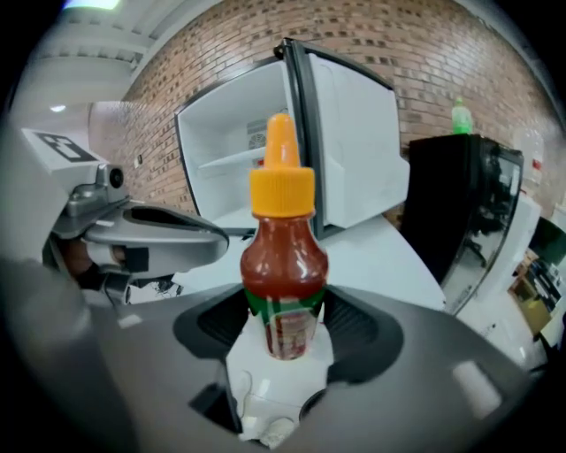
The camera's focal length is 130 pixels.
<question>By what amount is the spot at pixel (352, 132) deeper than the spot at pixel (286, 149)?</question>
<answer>20.1 centimetres</answer>
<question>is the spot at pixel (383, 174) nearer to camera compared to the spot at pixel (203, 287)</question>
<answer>No</answer>
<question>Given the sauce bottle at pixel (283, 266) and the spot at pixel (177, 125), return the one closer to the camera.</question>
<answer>The sauce bottle at pixel (283, 266)</answer>
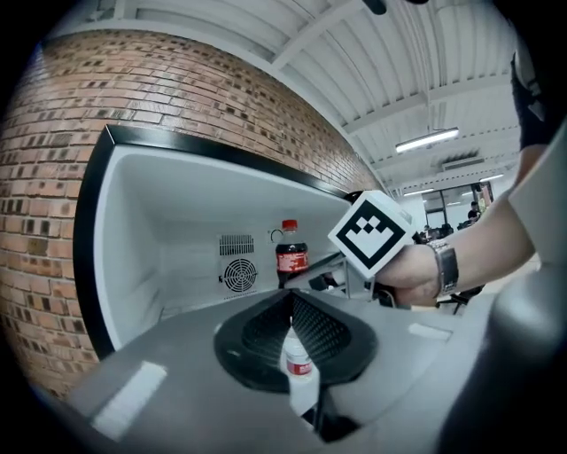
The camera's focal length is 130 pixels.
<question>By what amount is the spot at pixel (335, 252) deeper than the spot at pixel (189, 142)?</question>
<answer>21.5 centimetres</answer>
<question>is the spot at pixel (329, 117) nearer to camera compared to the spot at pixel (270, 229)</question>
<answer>No</answer>
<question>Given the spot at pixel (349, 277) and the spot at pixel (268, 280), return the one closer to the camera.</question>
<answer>The spot at pixel (349, 277)</answer>
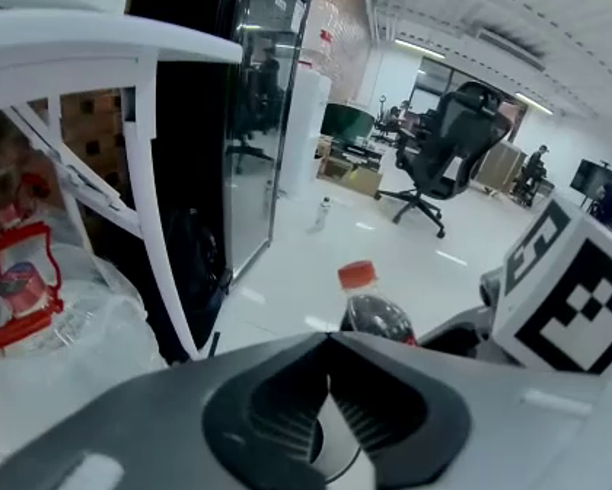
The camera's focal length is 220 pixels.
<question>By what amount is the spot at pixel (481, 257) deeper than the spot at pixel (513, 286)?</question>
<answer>136.1 centimetres</answer>
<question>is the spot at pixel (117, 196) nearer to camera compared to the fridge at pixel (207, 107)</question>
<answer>Yes</answer>
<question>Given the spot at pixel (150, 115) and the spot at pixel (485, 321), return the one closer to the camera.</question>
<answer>The spot at pixel (485, 321)</answer>
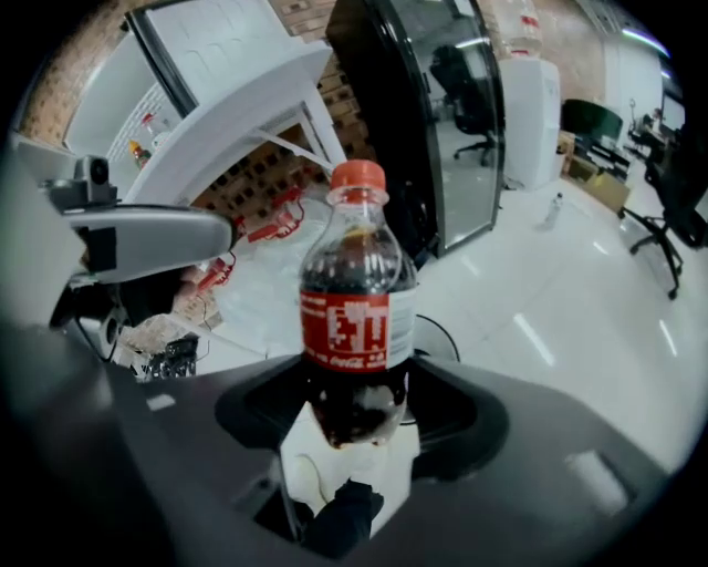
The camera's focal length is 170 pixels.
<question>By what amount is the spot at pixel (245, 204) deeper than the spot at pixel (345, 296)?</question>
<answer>60.5 centimetres</answer>
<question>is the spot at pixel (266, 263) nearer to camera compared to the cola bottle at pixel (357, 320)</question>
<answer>No</answer>
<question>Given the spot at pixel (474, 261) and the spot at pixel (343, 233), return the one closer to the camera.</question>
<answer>The spot at pixel (343, 233)</answer>
